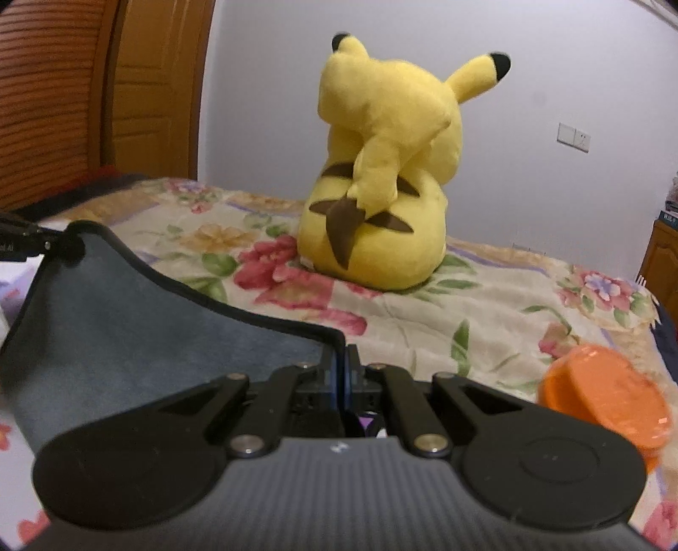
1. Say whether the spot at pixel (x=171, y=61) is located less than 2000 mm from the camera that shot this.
yes
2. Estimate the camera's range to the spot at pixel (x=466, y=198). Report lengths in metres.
approx. 1.307 m
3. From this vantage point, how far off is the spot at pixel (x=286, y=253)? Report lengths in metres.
approx. 0.531 m
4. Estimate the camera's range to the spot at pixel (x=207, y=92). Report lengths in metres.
approx. 1.488 m
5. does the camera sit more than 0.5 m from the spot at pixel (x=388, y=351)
no
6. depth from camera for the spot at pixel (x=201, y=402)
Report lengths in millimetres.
approx. 73 mm
